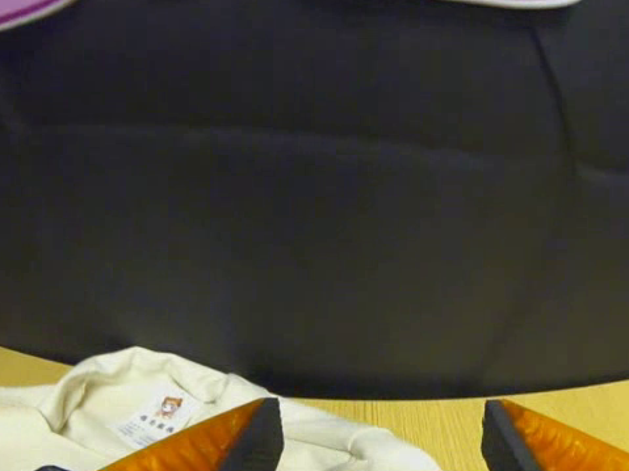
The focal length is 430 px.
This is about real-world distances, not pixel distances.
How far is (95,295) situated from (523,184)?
306 mm

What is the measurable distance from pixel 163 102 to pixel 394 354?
248 mm

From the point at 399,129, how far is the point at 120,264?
0.670 feet

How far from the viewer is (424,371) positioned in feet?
1.01

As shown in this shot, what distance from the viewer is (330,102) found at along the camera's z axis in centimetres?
20.1

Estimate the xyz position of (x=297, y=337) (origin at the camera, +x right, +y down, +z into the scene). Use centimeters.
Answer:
(-1.4, 8.3, 29.4)

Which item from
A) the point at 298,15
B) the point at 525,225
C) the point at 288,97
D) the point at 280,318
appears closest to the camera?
the point at 298,15

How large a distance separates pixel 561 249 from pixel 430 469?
18.0cm

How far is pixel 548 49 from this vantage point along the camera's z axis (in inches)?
6.91

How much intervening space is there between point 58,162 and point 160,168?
0.245 ft

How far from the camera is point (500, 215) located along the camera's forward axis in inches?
9.07

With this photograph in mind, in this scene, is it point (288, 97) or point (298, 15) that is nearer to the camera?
point (298, 15)

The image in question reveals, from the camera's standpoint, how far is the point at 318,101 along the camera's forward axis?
0.659 feet

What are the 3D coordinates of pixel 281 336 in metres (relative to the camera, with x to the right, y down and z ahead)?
(-0.025, 0.082, 0.293)

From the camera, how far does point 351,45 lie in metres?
0.18

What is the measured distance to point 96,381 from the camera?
28.9 cm

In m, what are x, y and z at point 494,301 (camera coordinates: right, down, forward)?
(0.122, 0.052, 0.266)

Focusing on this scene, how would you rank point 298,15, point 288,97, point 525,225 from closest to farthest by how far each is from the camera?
point 298,15 → point 288,97 → point 525,225

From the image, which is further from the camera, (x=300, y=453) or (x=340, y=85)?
(x=300, y=453)

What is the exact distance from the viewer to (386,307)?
27.3 cm

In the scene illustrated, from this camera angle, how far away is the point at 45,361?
1.057 feet

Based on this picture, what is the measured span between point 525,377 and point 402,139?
0.26m

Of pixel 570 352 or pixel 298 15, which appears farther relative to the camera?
pixel 570 352
